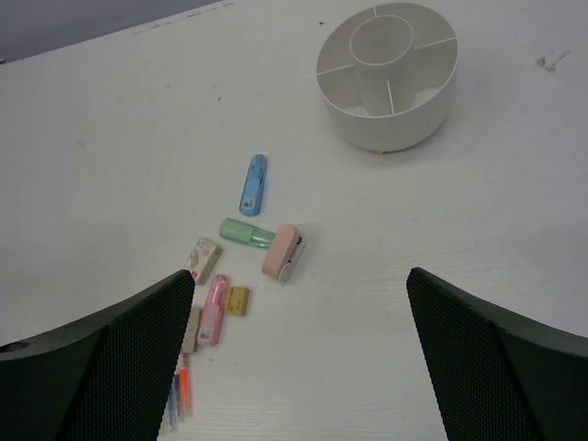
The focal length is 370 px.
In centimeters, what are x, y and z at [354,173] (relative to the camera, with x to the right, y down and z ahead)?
(7.5, -5.8, 45.4)

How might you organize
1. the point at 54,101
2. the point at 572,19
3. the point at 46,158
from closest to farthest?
the point at 572,19, the point at 46,158, the point at 54,101

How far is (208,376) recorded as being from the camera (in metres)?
0.430

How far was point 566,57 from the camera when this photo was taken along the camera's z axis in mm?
416

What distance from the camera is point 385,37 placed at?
0.376m

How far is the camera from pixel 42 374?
6.4cm

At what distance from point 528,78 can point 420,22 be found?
15.1cm

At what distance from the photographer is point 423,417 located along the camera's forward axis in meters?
0.349

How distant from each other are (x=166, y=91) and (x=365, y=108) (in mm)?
357

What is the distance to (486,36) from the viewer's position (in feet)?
1.500

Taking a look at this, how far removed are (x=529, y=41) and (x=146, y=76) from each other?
57.4 cm

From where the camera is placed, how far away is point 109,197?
0.572 metres

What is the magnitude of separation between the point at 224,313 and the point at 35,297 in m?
0.322

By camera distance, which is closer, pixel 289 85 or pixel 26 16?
pixel 289 85

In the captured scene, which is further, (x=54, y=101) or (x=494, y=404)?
(x=54, y=101)

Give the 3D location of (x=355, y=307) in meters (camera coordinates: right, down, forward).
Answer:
(0.068, 0.096, 0.403)

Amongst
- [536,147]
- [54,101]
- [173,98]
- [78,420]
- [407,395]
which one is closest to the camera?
[78,420]

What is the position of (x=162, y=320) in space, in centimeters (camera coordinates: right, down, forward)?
(-4.2, 3.2, 11.7)

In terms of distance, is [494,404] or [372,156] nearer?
[494,404]

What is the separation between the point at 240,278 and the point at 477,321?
38.8 centimetres

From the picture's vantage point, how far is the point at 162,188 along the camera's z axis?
54.3 centimetres

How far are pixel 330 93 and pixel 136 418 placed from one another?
37.1 centimetres

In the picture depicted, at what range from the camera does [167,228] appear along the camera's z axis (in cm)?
51.8
